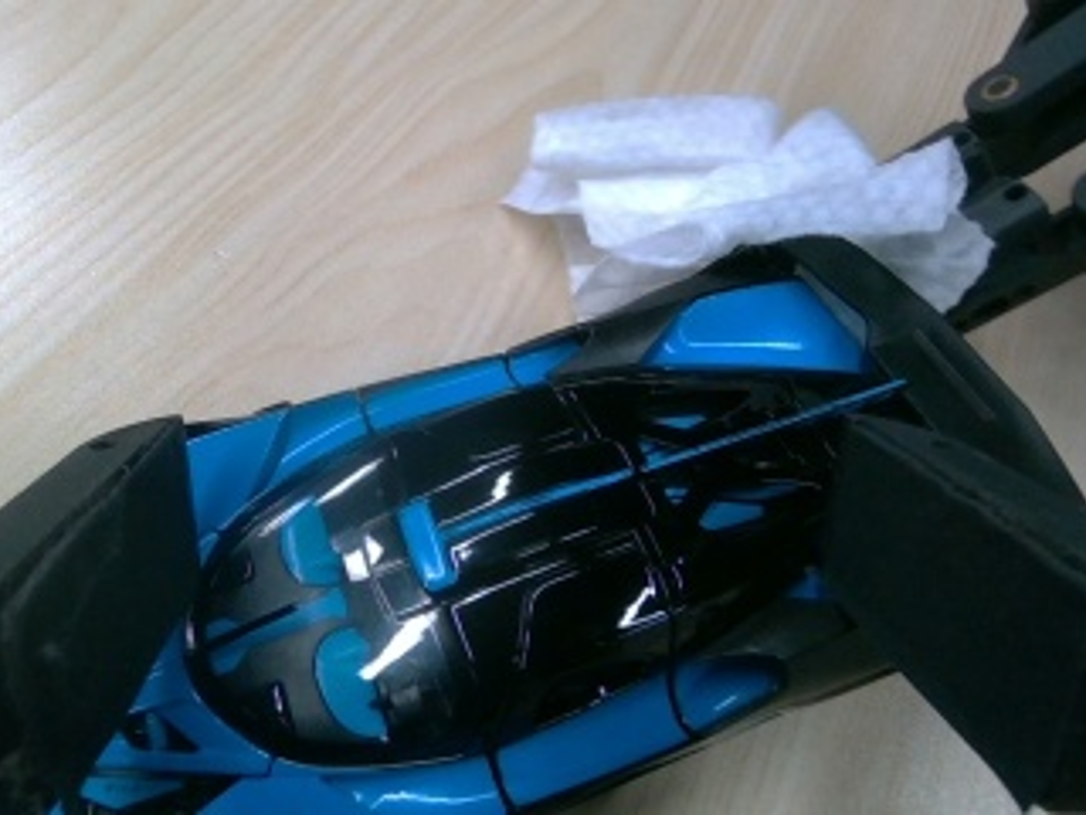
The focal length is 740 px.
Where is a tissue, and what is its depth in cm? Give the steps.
Location: (670, 178)
Opposite edges: (521, 210), (958, 198)
Size in the image = √((958 - 521)² + (210 - 198)²) = 437 px
Real size ≈ 8.3 cm
Depth = focal length × real size / size in the image = 740 × 8.3 / 437 = 14.1 cm
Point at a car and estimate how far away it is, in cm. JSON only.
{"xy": [514, 602], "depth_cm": 8.8}
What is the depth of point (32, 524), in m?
0.066
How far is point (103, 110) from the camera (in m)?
0.183
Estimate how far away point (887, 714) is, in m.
0.115
